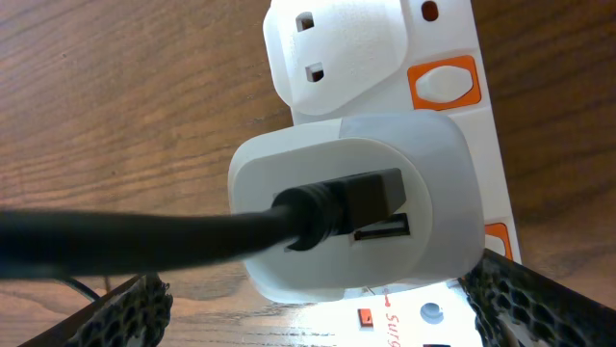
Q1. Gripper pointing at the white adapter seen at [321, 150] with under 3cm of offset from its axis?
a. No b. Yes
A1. a.

